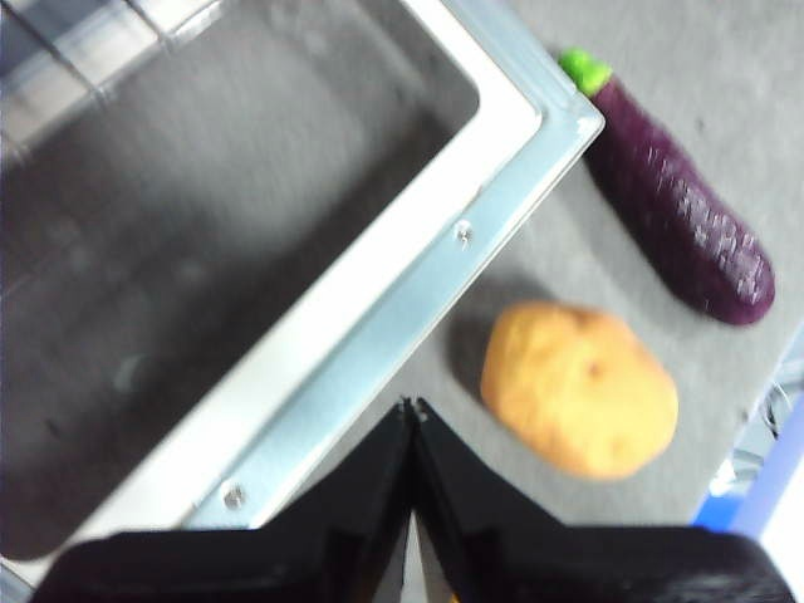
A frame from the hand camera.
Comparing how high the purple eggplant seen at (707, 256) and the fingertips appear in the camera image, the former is higher.
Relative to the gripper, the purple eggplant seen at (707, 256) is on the right.
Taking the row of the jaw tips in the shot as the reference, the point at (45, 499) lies below it.
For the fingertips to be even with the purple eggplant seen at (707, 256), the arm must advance 6.4 in.
